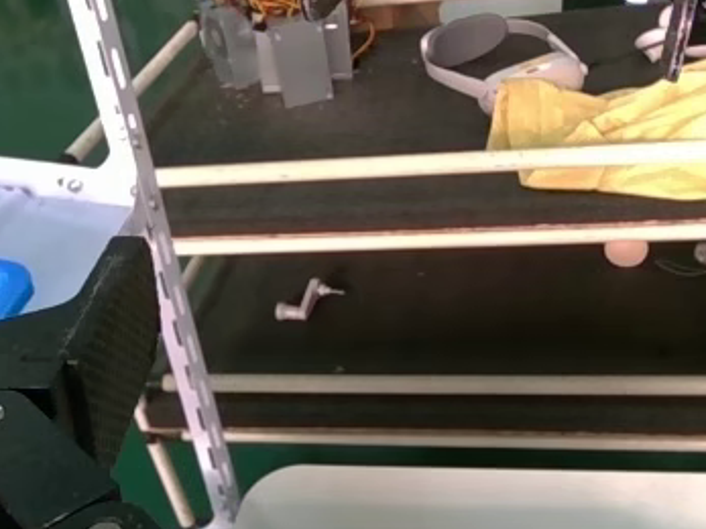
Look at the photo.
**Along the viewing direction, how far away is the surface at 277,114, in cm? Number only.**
149.4

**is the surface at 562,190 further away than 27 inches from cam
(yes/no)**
Yes

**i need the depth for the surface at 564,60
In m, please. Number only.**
1.383

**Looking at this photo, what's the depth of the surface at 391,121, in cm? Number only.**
144.0

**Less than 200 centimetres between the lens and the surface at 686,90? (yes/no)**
Yes

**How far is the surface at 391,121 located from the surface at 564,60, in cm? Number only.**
29.3

